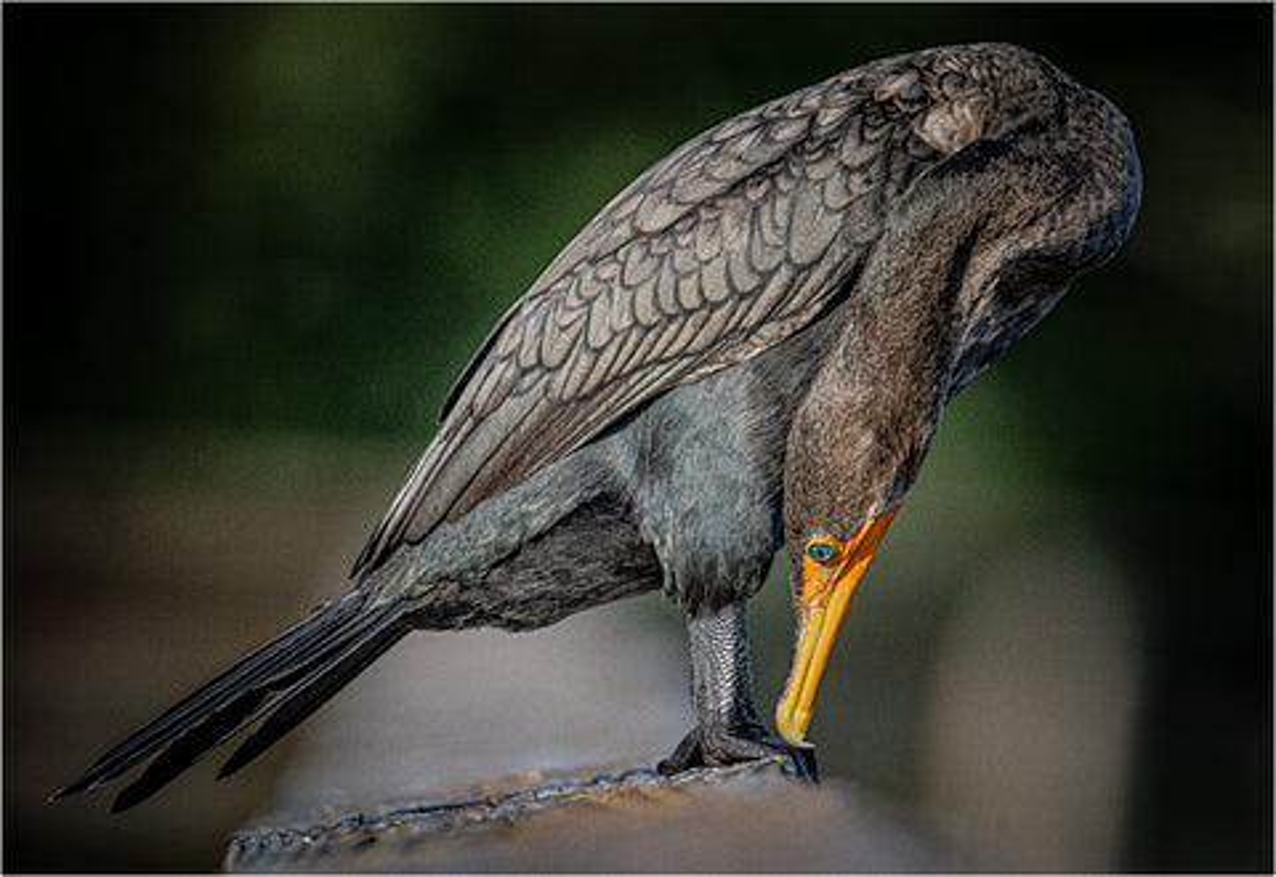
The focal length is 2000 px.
13 inches wide hole, the double crested cormorant near <719, 389> pass or not
(yes/no)
Yes.

